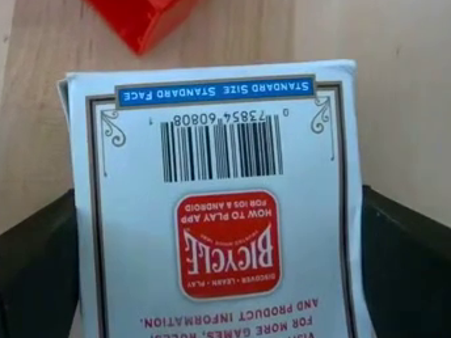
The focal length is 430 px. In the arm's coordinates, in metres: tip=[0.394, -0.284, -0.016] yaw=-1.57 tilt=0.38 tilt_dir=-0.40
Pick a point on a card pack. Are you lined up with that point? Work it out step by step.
Card pack: pixel (222, 219)
Spot straight below the gripper: (211, 204)
Gap right in the image ≈ -0.004 m
Gap up in the image ≈ 0.001 m
Image right, in the arm's axes = (cos(yaw), sin(yaw)) = (cos(-1.57), sin(-1.57)) = (0.001, -1.000)
Image up, in the arm's axes = (-sin(yaw), cos(yaw)) = (1.000, 0.001)
Move = gap right * image right + gap up * image up = -0.004 * (0.001, -1.000) + 0.001 * (1.000, 0.001) = (0.001, 0.004) m
Goal = tip + move = (0.394, -0.284) + (0.001, 0.004) = (0.395, -0.280) m
Distance to move = sqrt(0.001^2 + 0.004^2) = 0.004 m
Lined up (within 0.02 m)? 0.004 < 0.02, so yes
